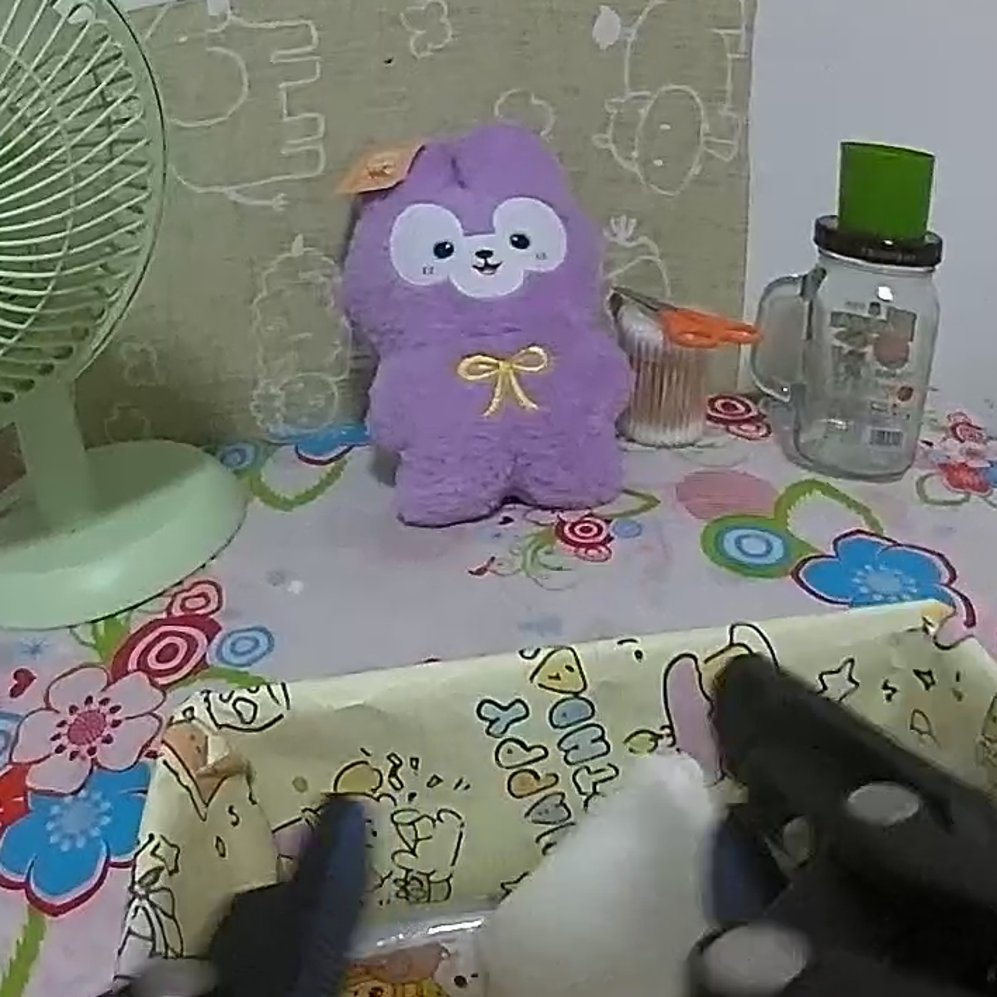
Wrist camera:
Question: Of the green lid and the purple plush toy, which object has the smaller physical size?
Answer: the green lid

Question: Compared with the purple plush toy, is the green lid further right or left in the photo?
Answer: right

